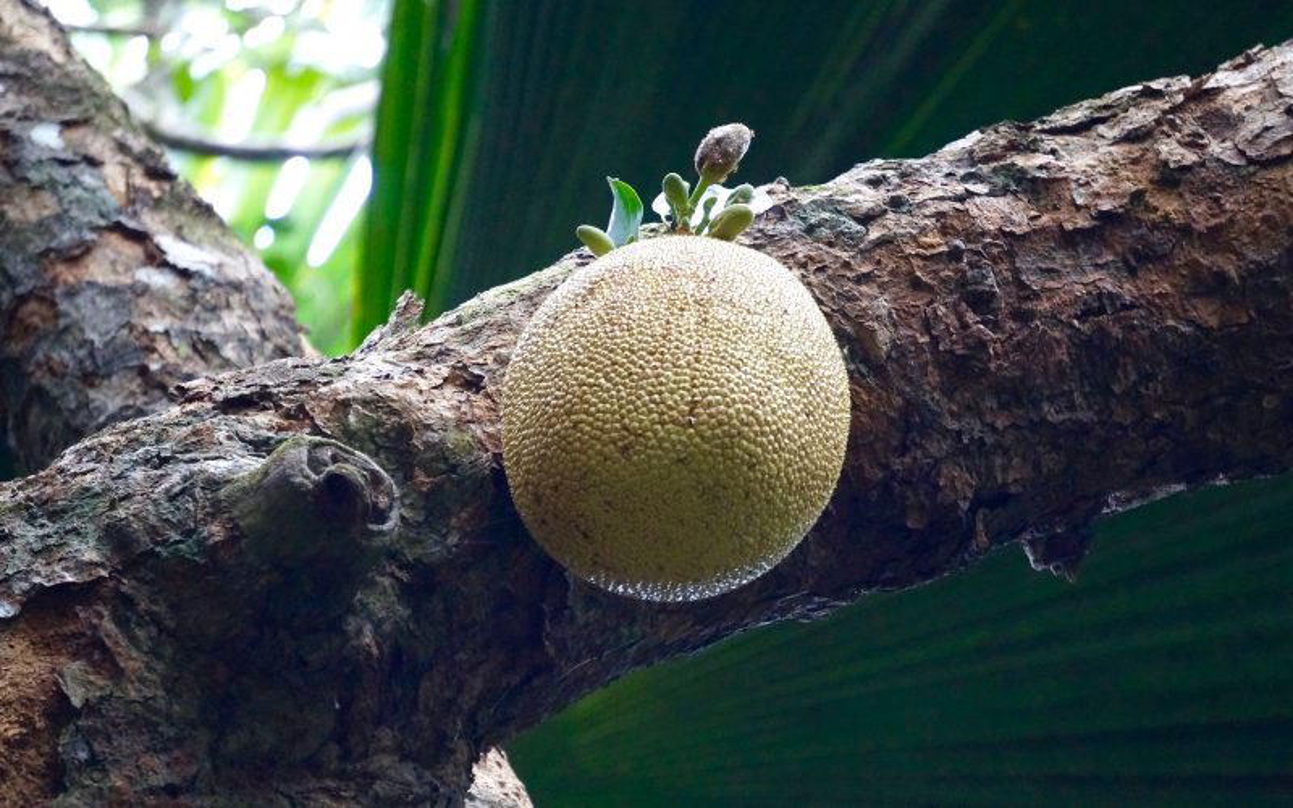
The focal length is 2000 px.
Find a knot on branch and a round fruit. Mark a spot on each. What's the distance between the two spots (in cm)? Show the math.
Knot on branch: pixel (314, 503), depth ≈ 109.2 cm
Round fruit: pixel (674, 417), depth ≈ 116.4 cm
Gap across the image ≈ 20.3 cm
Depth gap = 116.4 - 109.2 = 7.2 cm
Distance = √(gap across the image² + depth gap²) = √(20.3² + 7.2²) = 21.5 cm
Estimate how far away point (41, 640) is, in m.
1.111
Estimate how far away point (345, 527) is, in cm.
110.1
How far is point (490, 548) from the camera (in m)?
1.239
